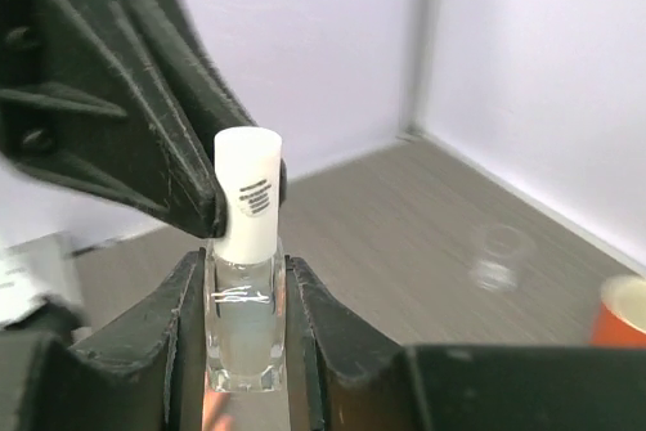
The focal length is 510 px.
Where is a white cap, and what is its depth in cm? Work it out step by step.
Pixel: (249, 152)
Edge pixels: (246, 264), (248, 126)
Size in pixels = √((248 - 246)² + (264 - 126)²) = 138 px
True size ≈ 3.3 cm
Depth = focal length · true size / size in pixels = 510 · 3.3 / 138 = 12.2 cm
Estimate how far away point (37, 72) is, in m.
0.14
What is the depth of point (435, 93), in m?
1.00
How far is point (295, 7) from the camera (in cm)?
80.6
